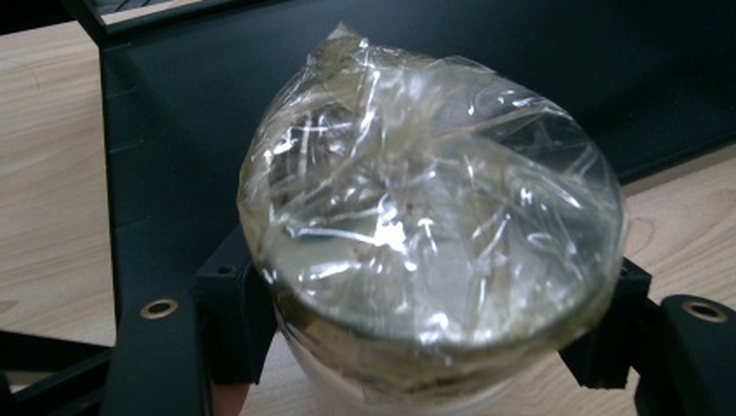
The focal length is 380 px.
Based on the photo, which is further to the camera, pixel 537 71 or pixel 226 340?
pixel 537 71

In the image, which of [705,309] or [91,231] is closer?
[705,309]

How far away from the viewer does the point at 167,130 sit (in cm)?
19.4

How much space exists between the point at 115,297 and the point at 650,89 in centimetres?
28.5

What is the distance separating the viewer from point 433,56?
218 mm

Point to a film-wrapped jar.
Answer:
(429, 234)

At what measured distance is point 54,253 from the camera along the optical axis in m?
0.179

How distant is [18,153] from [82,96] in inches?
1.84

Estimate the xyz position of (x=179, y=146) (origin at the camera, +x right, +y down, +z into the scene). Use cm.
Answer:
(-9.5, -3.1, 19.0)

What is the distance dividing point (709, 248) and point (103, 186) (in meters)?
0.301

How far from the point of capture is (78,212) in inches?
7.46

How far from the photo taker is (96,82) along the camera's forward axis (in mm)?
229

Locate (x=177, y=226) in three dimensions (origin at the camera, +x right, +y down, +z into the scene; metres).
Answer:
(-0.086, 0.009, 0.170)

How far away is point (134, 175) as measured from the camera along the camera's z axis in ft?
0.598

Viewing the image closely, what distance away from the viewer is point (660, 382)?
64 millimetres

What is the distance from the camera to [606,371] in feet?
0.242

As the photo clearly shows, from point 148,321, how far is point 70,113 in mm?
220
